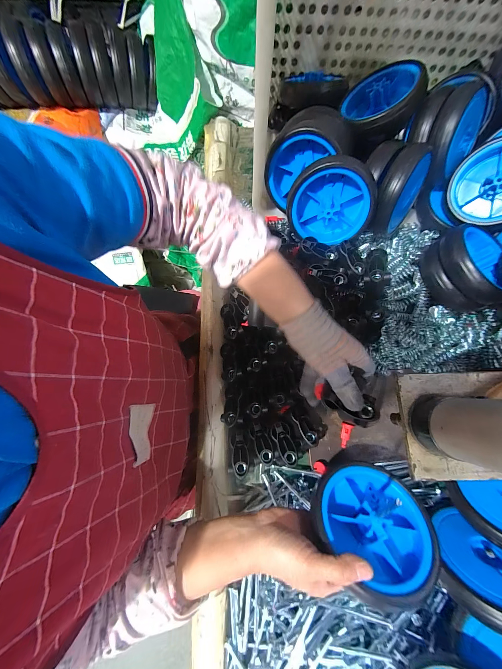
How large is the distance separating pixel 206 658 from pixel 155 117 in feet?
3.448

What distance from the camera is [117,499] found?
231mm

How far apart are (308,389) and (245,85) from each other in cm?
65.6

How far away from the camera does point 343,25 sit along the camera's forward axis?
0.439m

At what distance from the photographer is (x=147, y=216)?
255 mm

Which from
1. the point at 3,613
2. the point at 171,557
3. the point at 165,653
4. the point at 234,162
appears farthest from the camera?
the point at 165,653

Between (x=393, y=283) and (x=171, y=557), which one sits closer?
(x=171, y=557)

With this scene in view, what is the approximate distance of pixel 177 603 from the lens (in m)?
0.255

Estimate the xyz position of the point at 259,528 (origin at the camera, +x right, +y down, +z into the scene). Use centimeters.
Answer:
(0.9, 22.0, 27.4)

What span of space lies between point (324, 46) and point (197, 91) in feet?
0.850

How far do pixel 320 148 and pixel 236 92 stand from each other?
336mm

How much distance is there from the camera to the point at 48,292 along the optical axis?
191mm

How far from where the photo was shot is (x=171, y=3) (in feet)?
1.640

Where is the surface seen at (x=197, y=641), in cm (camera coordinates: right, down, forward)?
(-6.9, 39.5, 31.0)

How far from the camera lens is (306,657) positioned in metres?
0.289

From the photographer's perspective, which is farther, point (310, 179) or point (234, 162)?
point (234, 162)

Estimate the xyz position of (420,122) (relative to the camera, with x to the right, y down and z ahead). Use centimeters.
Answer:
(27.8, -34.9, 39.6)

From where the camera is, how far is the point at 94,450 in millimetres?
206

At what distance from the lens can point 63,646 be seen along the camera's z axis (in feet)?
0.619

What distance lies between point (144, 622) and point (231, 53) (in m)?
0.917

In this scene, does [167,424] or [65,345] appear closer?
[65,345]

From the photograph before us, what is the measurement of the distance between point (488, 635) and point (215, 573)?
0.316 m

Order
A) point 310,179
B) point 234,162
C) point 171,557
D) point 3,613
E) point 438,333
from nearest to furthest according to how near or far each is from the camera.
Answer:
point 3,613 < point 171,557 < point 310,179 < point 438,333 < point 234,162
